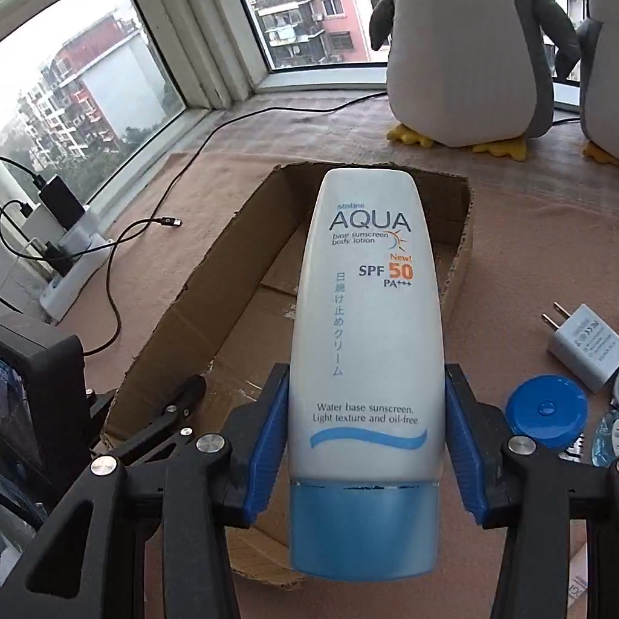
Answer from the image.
Pulling the blue cap seen at column 546, row 409 toward the side edge of the photo it's farthest from: left or right?
1: right
2: left
Answer: 2
Someone says the blue cap seen at column 546, row 409 is farther from the camera than the white-and-blue sunscreen tube. Are they right?
1: no
2: yes
Answer: 2
Knock the white-and-blue sunscreen tube into the blue cap seen at column 546, row 409: which way does the blue cap seen at column 546, row 409 go on camera, right or left?
1: left
2: right
Answer: 2
